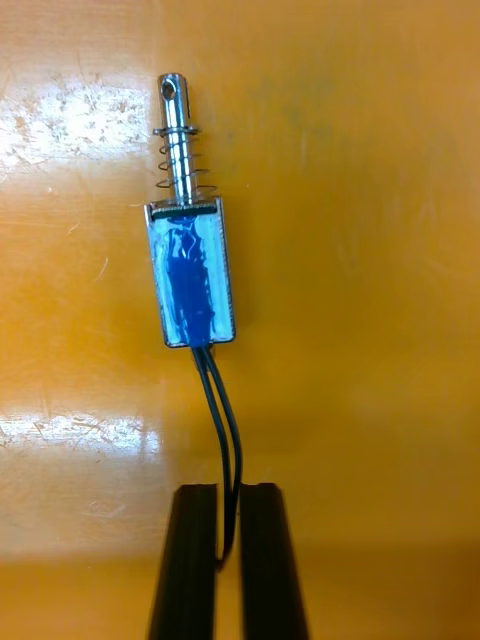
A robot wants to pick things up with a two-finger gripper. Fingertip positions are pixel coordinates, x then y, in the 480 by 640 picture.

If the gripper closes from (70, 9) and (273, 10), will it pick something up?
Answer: No

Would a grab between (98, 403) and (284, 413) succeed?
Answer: No

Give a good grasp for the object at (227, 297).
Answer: [[103, 227], [275, 217]]

